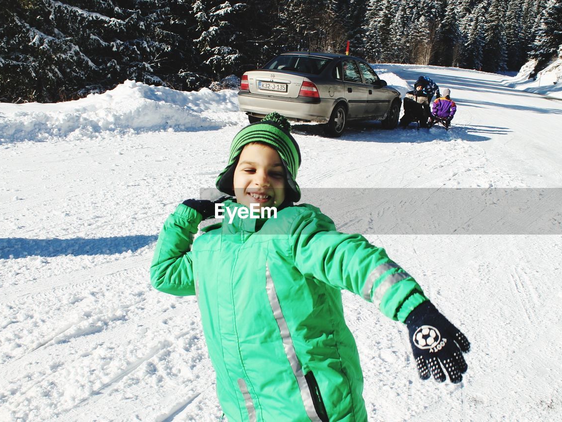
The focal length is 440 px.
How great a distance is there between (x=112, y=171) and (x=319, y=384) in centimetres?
558

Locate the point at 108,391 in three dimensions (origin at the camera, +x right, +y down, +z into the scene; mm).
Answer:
(-956, 1004, 2457)

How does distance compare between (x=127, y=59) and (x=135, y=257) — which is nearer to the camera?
(x=135, y=257)

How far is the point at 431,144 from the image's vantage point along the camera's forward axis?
890 centimetres

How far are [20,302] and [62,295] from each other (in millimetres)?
273

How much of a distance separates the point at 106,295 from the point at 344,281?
8.85 ft

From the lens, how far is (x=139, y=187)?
5.66 m

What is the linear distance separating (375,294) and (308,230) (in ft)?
0.89

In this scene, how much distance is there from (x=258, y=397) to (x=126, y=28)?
740 inches

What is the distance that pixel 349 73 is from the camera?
9.23 metres

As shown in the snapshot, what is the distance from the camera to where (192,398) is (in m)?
2.41

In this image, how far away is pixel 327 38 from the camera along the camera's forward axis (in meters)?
35.2

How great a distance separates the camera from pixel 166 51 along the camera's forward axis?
60.4 ft

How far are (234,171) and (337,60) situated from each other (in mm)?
8005

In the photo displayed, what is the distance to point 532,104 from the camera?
19.8 m

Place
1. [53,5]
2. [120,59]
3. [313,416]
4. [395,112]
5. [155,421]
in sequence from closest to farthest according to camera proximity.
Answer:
[313,416] < [155,421] < [395,112] < [53,5] < [120,59]

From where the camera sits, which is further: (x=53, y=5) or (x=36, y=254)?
(x=53, y=5)

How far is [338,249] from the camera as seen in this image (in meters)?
1.19

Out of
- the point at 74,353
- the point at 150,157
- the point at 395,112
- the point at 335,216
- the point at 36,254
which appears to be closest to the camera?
the point at 74,353

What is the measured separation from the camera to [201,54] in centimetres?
1994

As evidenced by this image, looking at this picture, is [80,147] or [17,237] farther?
[80,147]

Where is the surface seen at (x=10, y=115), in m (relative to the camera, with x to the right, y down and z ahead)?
(-4.69, -1.67, 7.73)

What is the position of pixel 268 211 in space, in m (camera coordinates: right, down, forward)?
(-0.04, 0.00, 1.44)
